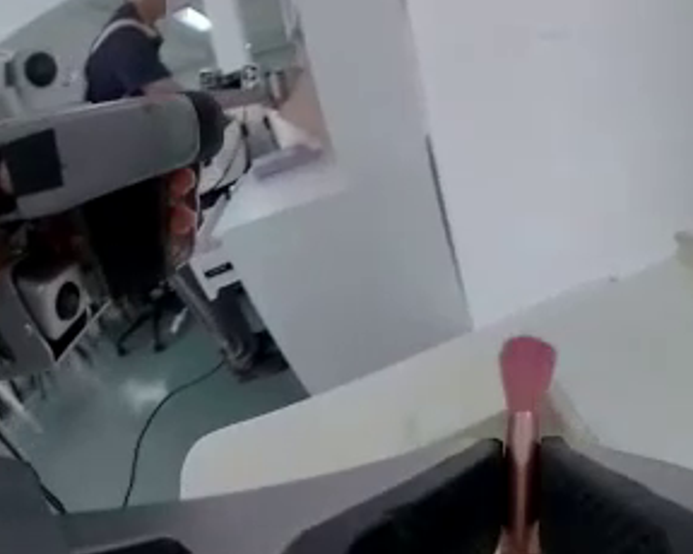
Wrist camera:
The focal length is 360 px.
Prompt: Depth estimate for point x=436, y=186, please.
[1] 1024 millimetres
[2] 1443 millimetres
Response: 1

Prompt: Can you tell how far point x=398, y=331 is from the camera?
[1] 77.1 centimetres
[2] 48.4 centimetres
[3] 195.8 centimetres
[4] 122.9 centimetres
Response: 4

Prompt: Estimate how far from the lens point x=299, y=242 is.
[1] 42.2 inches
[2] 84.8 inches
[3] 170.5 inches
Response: 1

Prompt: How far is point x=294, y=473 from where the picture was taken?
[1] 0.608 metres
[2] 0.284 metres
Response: 2

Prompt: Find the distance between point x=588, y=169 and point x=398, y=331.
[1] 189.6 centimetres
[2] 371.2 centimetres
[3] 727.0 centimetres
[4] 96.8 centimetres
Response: 4

